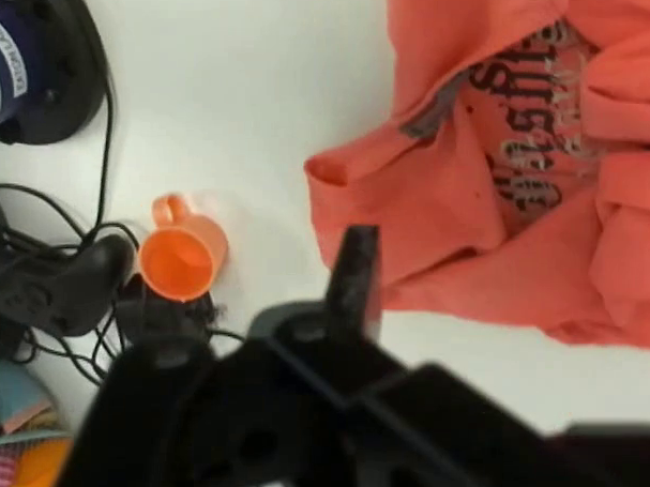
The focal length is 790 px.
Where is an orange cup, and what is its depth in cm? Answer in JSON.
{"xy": [183, 249], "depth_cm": 60.0}
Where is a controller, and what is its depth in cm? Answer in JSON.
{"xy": [50, 292], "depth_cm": 63.2}
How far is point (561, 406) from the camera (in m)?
0.62
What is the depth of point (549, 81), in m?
0.47
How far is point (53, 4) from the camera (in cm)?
53.3
